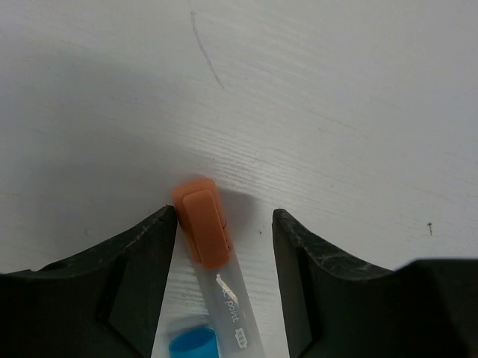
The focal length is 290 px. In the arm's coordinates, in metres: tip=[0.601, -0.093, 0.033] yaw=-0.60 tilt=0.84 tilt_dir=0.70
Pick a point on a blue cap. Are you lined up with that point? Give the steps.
Blue cap: pixel (192, 345)
Going straight down, the gripper lands at: (222, 214)
Offset right in the picture ≈ -0.016 m
Offset up in the picture ≈ -0.071 m
Picture right, in the arm's axes = (cos(yaw), sin(yaw)) = (cos(-0.60), sin(-0.60)) = (0.825, -0.565)
Picture up, in the arm's axes = (-sin(yaw), cos(yaw)) = (0.565, 0.825)
Move = offset right · picture right + offset up · picture up = -0.016 · (0.825, -0.565) + (-0.071) · (0.565, 0.825) = (-0.053, -0.050) m
New position = tip + move = (0.601, -0.093) + (-0.053, -0.050) = (0.548, -0.143) m
Distance to move = √((-0.053)² + (-0.050)²) = 0.073 m
Lined up (within 0.02 m)? 0.073 ≥ 0.02, so no
